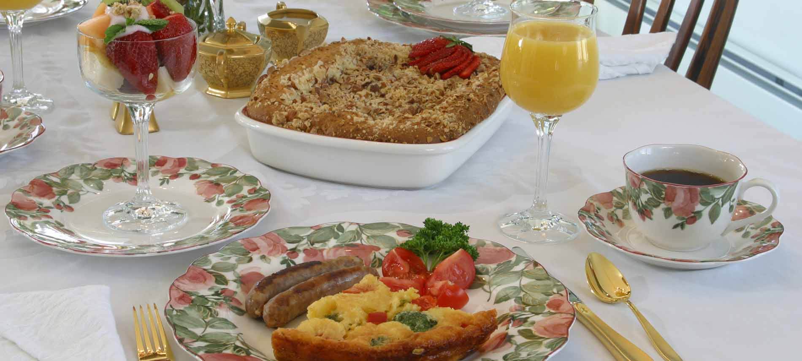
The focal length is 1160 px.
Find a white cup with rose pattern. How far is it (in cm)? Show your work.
Pixel: (688, 202)
Endpoints: (627, 189), (776, 204)
Span in the image = √((776 − 627)² + (204 − 189)²) = 150 px
Physical span ≈ 11.6 cm
Distance from the camera = focal length × physical span ÷ span in the image = 1160 × 11.6 ÷ 150 = 89.7 cm
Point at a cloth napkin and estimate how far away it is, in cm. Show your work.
Pixel: (609, 51)
Endpoints: (464, 39), (666, 55)
Span in the image = √((666 − 464)² + (55 − 39)²) = 203 px
Physical span ≈ 22.6 cm
Distance from the camera = focal length × physical span ÷ span in the image = 1160 × 22.6 ÷ 203 = 129.1 cm
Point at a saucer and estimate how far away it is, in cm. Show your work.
Pixel: (638, 246)
Endpoints: (579, 219), (776, 246)
Span in the image = √((776 − 579)² + (246 − 219)²) = 199 px
Physical span ≈ 15.7 cm
Distance from the camera = focal length × physical span ÷ span in the image = 1160 × 15.7 ÷ 199 = 91.5 cm
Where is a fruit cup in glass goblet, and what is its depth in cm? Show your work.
Pixel: (139, 84)
Endpoints: (134, 2), (147, 232)
Span in the image = √((147 − 134)² + (232 − 2)²) = 230 px
Physical span ≈ 18.0 cm
Distance from the camera = focal length × physical span ÷ span in the image = 1160 × 18.0 ÷ 230 = 90.8 cm
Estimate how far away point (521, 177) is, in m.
1.057
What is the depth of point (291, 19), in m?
1.311
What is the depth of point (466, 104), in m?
1.053
